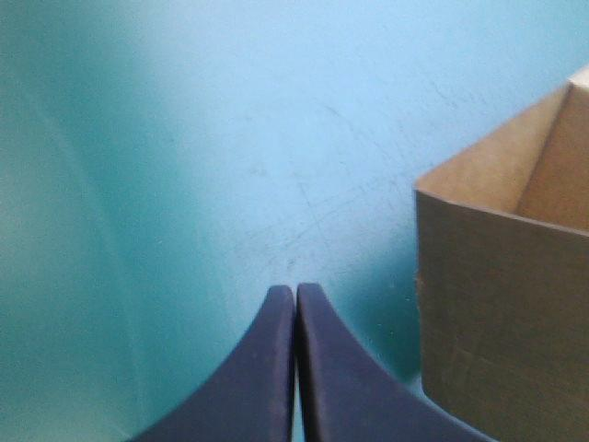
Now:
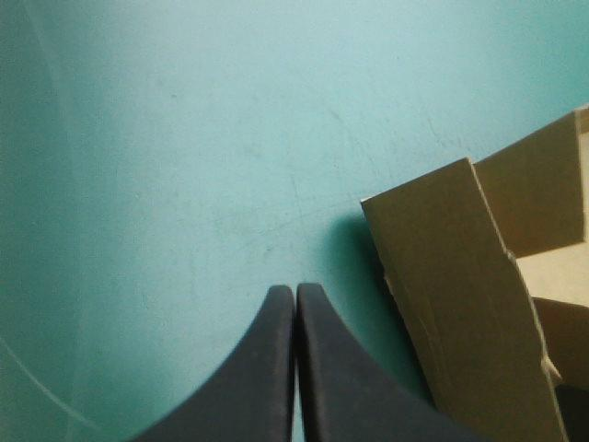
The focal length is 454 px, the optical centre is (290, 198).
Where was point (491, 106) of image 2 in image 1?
[503, 48]
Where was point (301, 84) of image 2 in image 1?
[292, 88]
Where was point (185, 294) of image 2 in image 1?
[220, 322]
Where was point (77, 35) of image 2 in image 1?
[77, 107]
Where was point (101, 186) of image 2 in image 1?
[126, 241]
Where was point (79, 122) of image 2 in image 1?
[95, 187]
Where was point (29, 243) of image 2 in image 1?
[77, 308]
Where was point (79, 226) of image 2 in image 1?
[115, 283]
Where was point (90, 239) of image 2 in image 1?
[127, 292]
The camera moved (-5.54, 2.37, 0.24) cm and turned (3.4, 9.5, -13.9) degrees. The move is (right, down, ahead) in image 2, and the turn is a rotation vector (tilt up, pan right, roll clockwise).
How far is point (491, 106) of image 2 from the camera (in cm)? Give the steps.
Same point in image 1: (503, 48)
Lens distortion: small
Corrected for the turn = (503, 48) rotated by (-3.4, -9.5, 13.9) degrees = (439, 128)
Parallax in x = 439 - 491 = -52 px
Pixels from centre = 439 - 290 = 149 px
Depth = (focal length · move right - pixels from centre · move ahead) / parallax = (454 · (-5.54) - 149 · 0.24) / (-52) = (-2515.16 - 35.76) / (-52) = -2550.92 / (-52) = 49.1 cm
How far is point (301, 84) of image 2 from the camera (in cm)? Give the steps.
Same point in image 1: (292, 88)
Lens distortion: small
Corrected for the turn = (292, 88) rotated by (-3.4, -9.5, 13.9) degrees = (240, 110)
Parallax in x = 240 - 301 = -61 px
Pixels from centre = 240 - 290 = -50 px
Depth = (focal length · move right - pixels from centre · move ahead) / parallax = (454 · (-5.54) - (-50) · 0.24) / (-61) = (-2515.16 - (-12)) / (-61) = -2503.16 / (-61) = 41.0 cm
